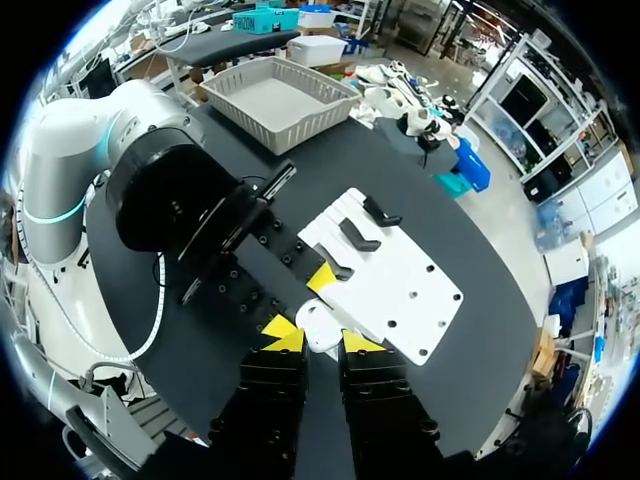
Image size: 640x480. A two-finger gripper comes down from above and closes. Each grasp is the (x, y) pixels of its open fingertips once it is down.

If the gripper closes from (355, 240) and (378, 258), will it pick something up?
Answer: No

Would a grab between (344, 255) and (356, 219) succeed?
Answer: Yes

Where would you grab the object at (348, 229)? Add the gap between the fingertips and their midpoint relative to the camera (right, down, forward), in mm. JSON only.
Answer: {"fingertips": [[346, 249], [362, 231]], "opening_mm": 42, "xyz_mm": [48, -17, 327]}

